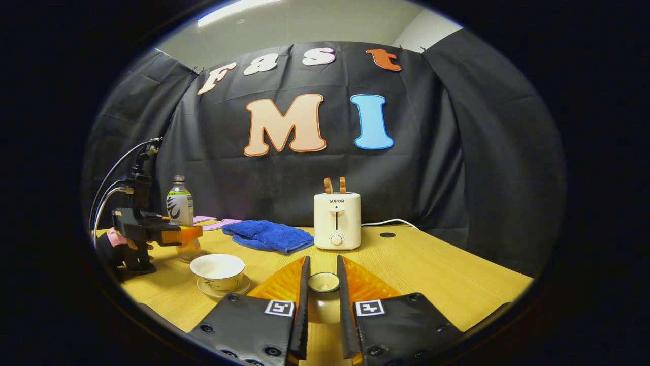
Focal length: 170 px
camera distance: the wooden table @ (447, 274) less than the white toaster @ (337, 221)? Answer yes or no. yes
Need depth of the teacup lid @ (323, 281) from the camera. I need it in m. 0.113 metres
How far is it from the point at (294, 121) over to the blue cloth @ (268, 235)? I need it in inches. 22.3 inches
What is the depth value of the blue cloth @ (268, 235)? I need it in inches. 18.2 inches
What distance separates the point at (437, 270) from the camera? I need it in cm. 24.1 centimetres
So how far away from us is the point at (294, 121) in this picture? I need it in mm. 696 millimetres
